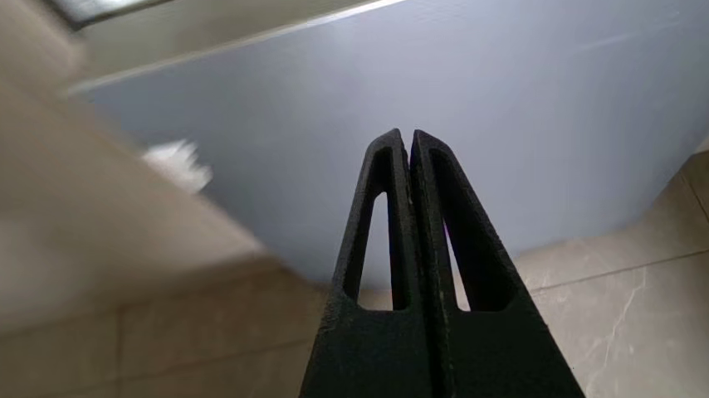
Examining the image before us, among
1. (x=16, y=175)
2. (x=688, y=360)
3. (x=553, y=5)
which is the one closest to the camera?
(x=553, y=5)

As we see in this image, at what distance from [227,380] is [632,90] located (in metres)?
0.902

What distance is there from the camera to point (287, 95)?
45.6cm

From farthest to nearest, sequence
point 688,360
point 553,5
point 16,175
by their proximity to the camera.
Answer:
point 688,360
point 16,175
point 553,5

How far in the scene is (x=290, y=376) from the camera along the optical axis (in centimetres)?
106.7

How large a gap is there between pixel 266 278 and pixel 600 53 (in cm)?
84.3

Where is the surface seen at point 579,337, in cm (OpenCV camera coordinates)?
(40.5, 25.0, 98.1)

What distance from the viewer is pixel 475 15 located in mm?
404

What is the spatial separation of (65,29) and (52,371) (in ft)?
3.218

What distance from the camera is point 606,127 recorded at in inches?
24.15

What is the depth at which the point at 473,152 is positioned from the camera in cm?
60.9

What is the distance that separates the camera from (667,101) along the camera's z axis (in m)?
0.585

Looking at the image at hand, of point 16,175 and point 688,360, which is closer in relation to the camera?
point 16,175

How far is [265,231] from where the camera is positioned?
0.717 meters

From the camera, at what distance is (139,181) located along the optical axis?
27.27 inches

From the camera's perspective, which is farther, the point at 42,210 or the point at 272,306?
the point at 272,306

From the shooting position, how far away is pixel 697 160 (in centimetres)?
103.2

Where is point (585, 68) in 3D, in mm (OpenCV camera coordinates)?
(217, -123, 495)

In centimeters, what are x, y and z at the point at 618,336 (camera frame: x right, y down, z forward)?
(47.2, 24.5, 96.8)

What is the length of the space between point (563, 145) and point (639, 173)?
21.0 cm

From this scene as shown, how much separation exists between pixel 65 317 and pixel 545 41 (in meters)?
1.180

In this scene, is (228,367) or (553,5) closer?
(553,5)

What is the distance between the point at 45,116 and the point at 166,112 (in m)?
0.180
